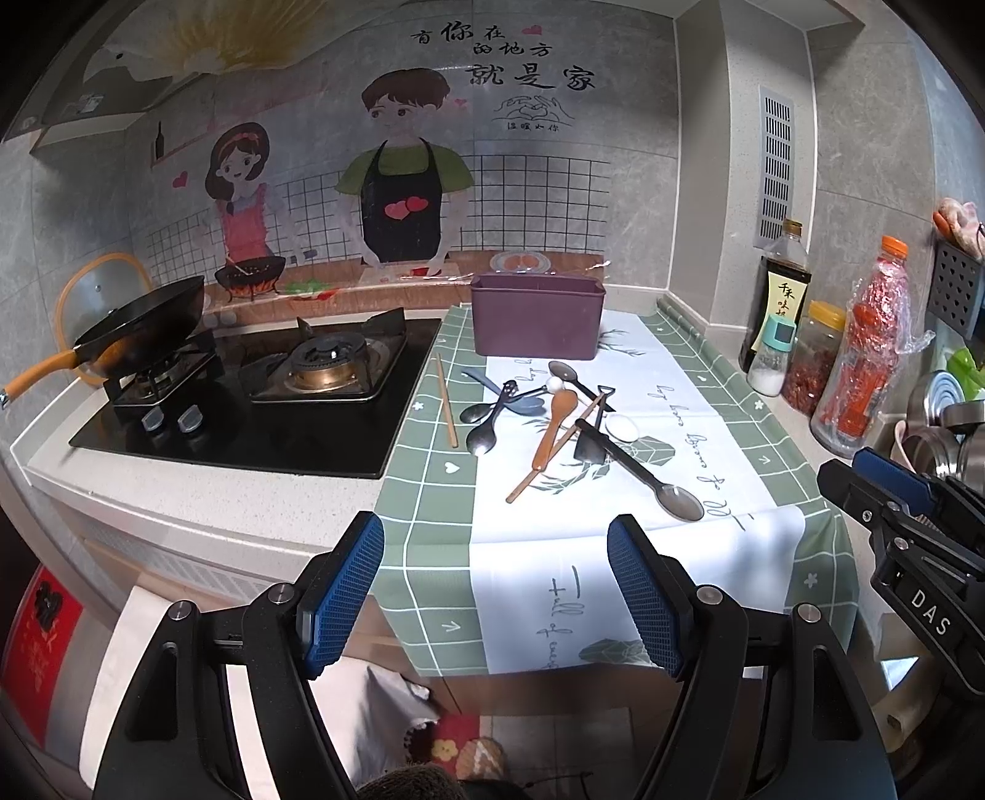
Q1. Can I get the width of the purple bin? Don't use digits.
A1. eighteen centimetres

Q2. Range to the cloth at <367, 706>? Don't use digits.
A2. forty-two centimetres

Q3. Now determine: the purple bin or the metal spoon at <678, 501>, which is farther from the camera?
A3. the purple bin

